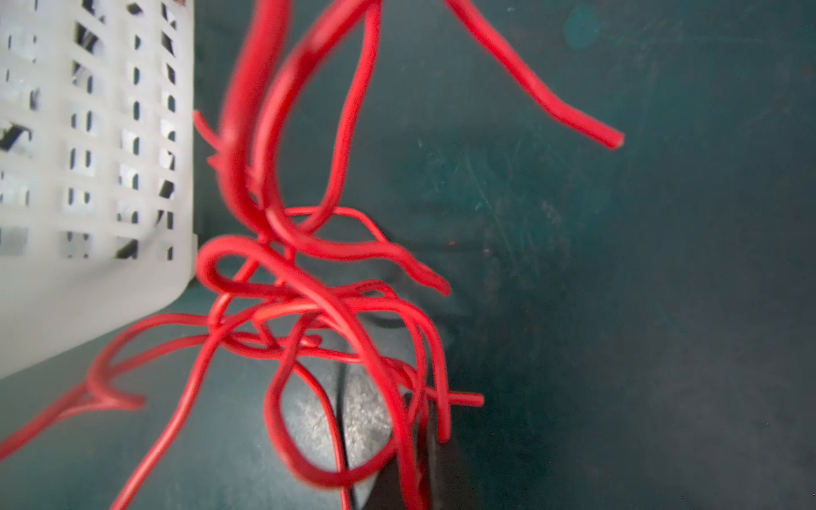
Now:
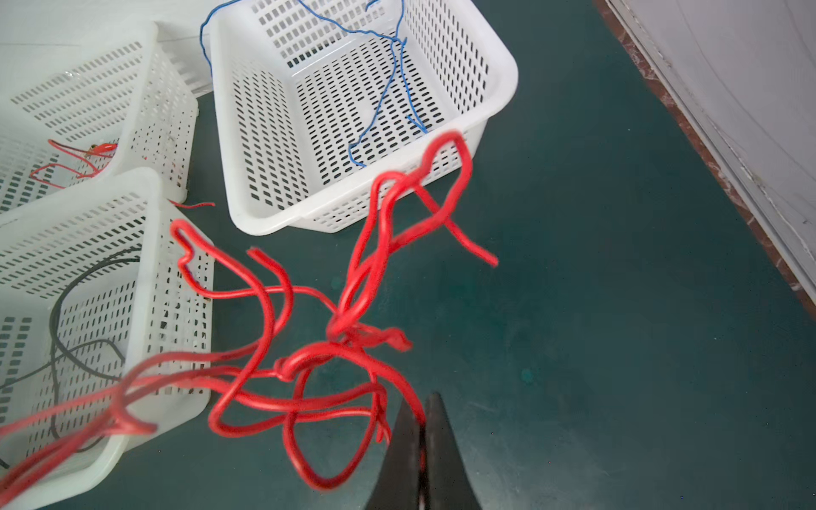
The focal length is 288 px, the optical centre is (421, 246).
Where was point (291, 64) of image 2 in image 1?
out of view
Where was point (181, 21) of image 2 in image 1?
out of view
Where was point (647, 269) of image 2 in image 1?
out of view
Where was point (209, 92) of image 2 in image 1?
out of view
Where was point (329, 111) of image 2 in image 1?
out of view
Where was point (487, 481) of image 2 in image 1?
out of view
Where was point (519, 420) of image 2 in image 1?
out of view
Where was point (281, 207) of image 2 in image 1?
out of view
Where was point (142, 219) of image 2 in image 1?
out of view
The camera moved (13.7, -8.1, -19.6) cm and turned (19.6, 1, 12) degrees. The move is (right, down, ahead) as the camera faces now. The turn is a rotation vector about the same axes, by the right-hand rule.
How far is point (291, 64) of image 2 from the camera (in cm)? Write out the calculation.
In image 1: out of view, so can't triangulate
Depth by eye ≈ 43.2 cm
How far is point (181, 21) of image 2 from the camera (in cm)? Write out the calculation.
In image 1: out of view, so can't triangulate
Depth by eye ≈ 41.3 cm
